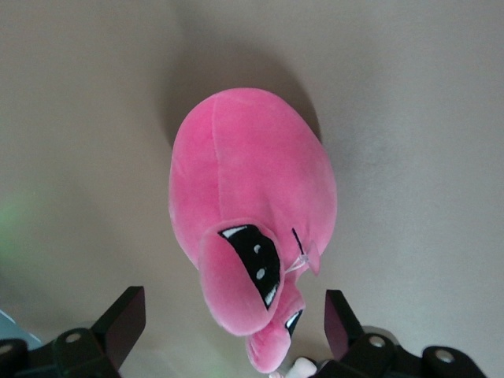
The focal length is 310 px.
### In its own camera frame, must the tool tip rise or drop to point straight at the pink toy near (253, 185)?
Up

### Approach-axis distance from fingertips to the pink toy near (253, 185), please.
3.4 cm

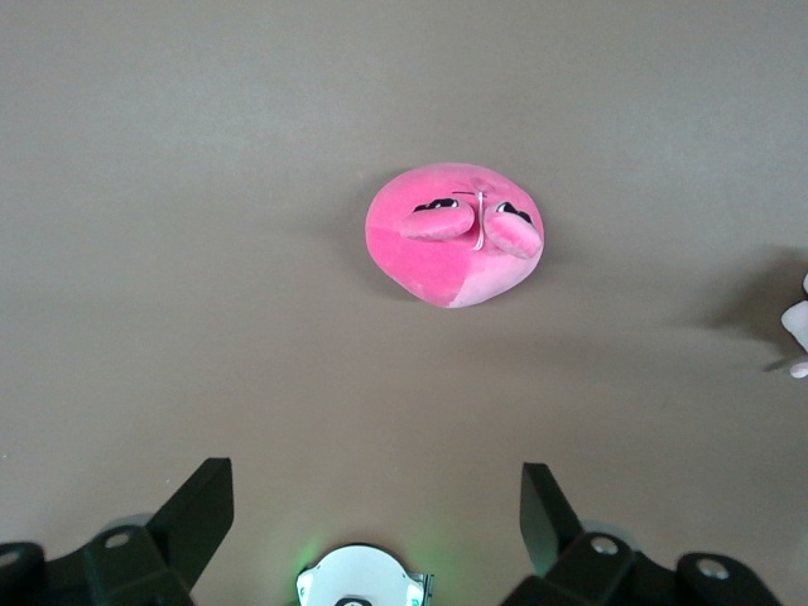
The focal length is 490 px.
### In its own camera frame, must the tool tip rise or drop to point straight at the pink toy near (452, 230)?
Up

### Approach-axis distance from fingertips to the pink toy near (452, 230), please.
24.3 cm

